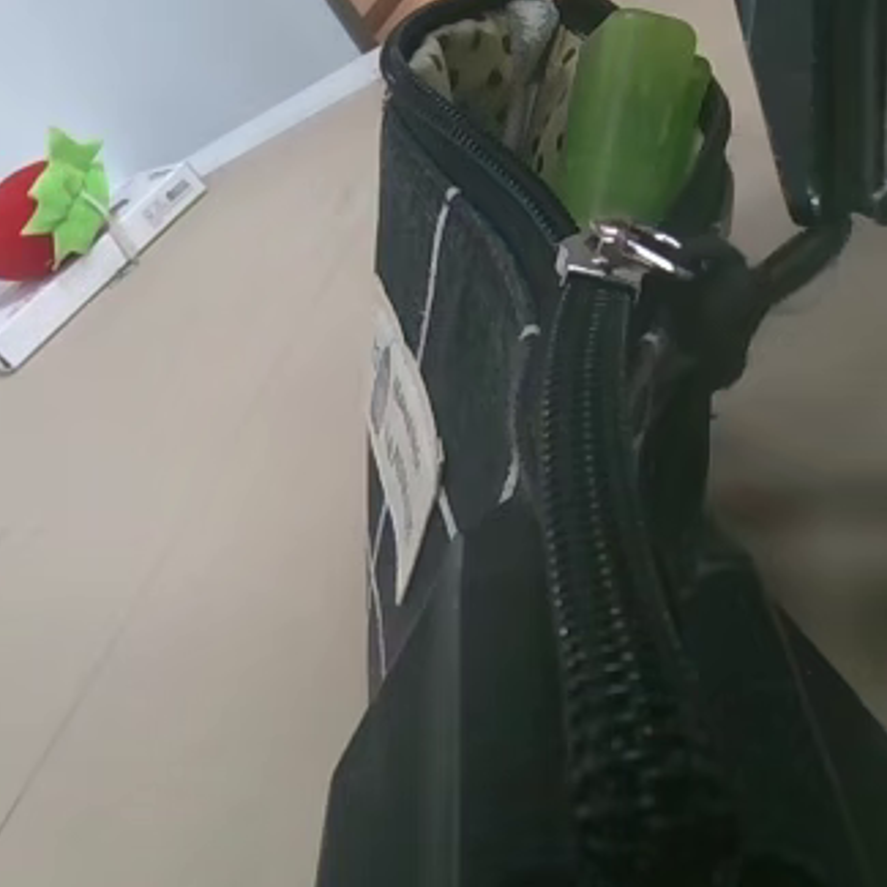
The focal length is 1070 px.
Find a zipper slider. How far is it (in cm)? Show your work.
Location: (609, 252)
Endpoints: (561, 247), (688, 266)
Size in pixels = √((688 - 561)² + (266 - 247)²) = 128 px
True size ≈ 1.2 cm
Distance = focal length × true size / size in pixels = 1070 × 1.2 / 128 = 10.0 cm
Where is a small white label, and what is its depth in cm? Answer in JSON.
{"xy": [416, 465], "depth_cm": 14.7}
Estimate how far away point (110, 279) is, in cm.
67.8
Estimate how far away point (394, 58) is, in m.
0.164
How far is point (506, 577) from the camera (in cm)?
7.0
